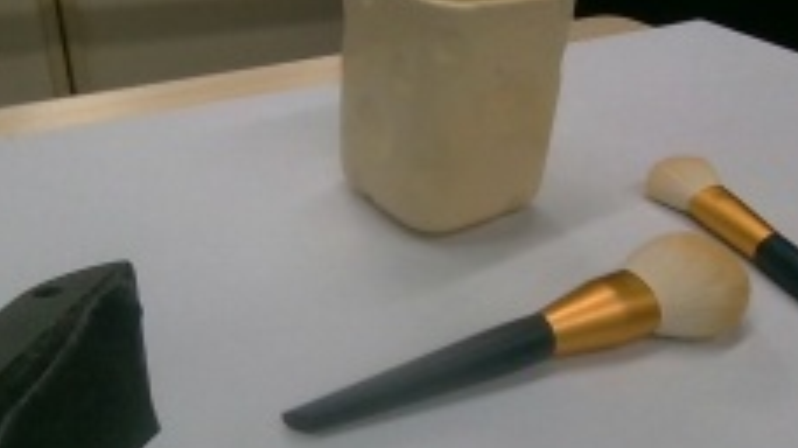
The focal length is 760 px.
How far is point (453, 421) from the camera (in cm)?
25.3
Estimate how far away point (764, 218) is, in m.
0.39
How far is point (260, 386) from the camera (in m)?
0.26
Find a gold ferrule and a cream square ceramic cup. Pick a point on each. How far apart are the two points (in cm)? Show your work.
Gold ferrule: pixel (603, 316), depth ≈ 28.0 cm
Cream square ceramic cup: pixel (456, 15), depth ≈ 28.9 cm
Difference across the image ≈ 12.6 cm
Depth difference = 28.9 − 28.0 = 0.9 cm
Total distance = √(difference across the image² + depth difference²) = √(12.6² + 0.9²) = 12.6 cm
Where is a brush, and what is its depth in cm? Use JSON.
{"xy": [677, 292], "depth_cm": 28.7}
